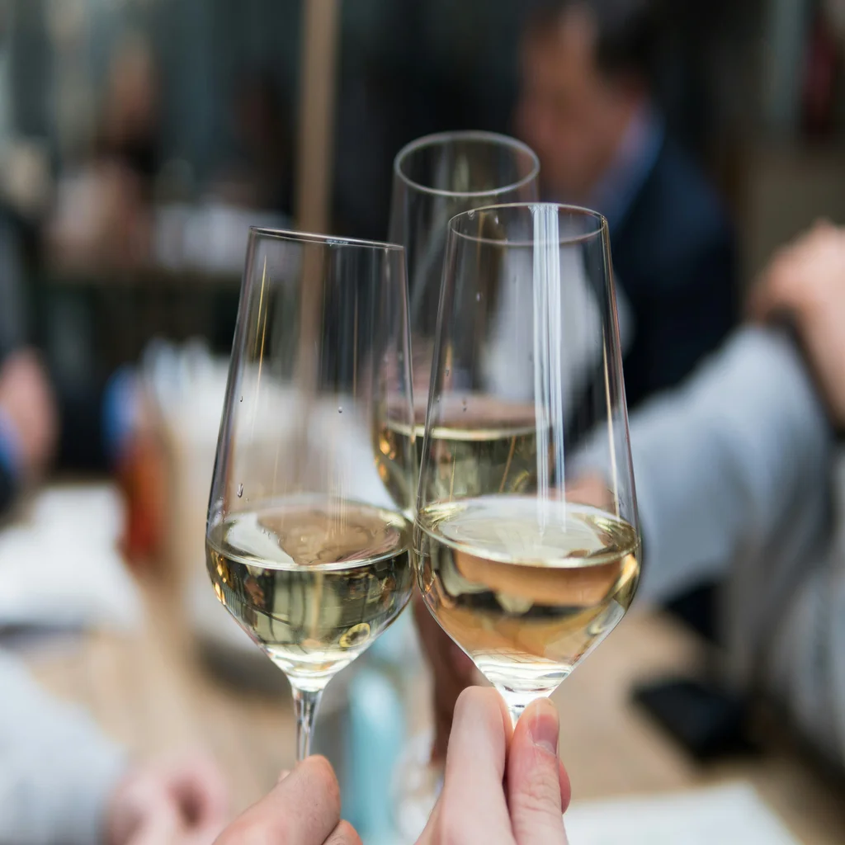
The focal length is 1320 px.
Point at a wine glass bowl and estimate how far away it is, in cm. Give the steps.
Location: (527, 448)
Opposite edges: (515, 714), (527, 207)
Size in pixels = √((527 − 515)² + (714 − 207)²) = 507 px
Real size ≈ 14.7 cm
Depth = focal length × real size / size in pixels = 1320 × 14.7 / 507 = 38.3 cm
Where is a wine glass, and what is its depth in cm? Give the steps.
Location: (420, 233)
Opposite edges: (405, 832), (455, 132)
Size in pixels = √((455 − 405)² + (832 − 132)²) = 702 px
Real size ≈ 24.9 cm
Depth = focal length × real size / size in pixels = 1320 × 24.9 / 702 = 46.8 cm
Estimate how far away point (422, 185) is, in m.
0.47
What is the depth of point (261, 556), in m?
0.40
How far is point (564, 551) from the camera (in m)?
0.38
